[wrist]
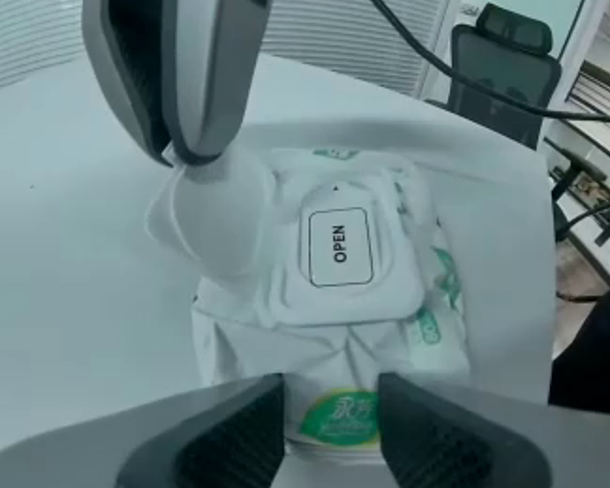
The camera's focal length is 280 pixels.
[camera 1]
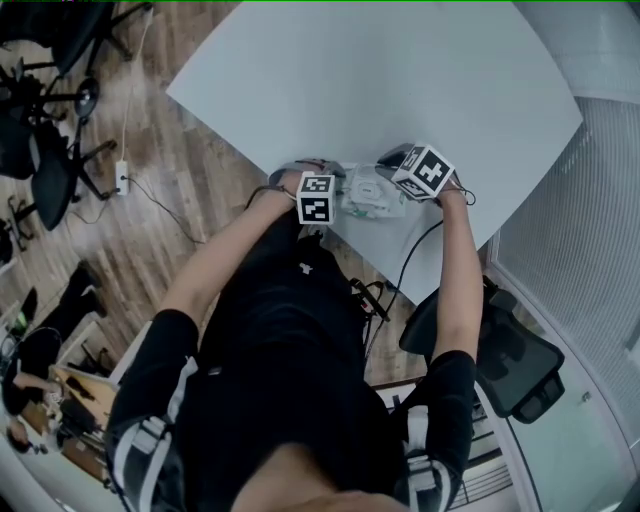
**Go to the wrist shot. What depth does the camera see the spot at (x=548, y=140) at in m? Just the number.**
1.299

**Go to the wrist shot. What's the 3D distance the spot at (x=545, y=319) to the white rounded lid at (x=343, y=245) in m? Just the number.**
0.168

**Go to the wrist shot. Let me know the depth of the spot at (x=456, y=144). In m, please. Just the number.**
0.319

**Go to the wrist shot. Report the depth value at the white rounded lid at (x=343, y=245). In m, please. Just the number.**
0.128

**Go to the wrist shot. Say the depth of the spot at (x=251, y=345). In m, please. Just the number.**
0.115

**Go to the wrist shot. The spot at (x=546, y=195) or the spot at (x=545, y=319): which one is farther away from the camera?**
spot at (x=546, y=195)

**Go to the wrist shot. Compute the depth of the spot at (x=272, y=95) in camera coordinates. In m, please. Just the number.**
0.371

